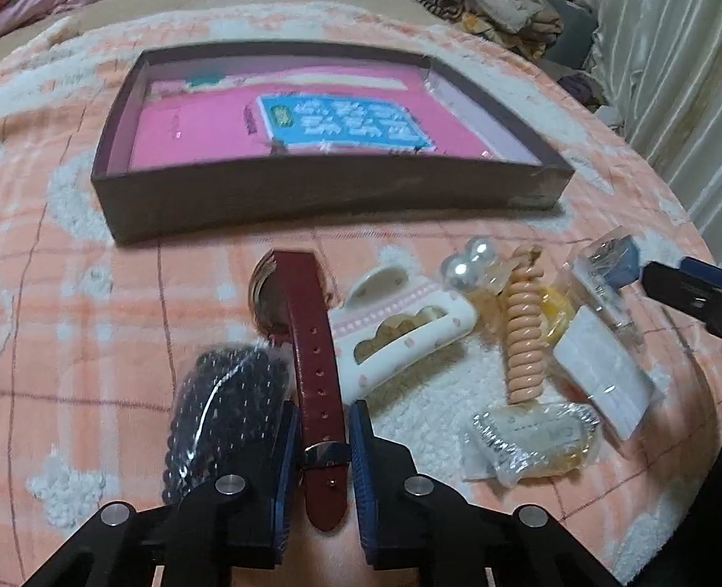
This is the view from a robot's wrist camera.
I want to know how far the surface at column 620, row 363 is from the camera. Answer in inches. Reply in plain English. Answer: Relative to the camera, the surface at column 620, row 363 sits at a depth of 6.5 in.
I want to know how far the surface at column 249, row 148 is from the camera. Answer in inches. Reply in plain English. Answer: The distance from the camera to the surface at column 249, row 148 is 8.6 in.
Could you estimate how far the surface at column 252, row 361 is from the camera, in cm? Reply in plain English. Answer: The distance between the lens and the surface at column 252, row 361 is 10.9 cm.
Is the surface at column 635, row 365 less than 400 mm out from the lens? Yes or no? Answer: Yes
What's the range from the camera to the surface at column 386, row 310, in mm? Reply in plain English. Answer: The distance from the camera to the surface at column 386, row 310 is 142 mm.
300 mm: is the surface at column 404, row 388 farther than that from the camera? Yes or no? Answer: No
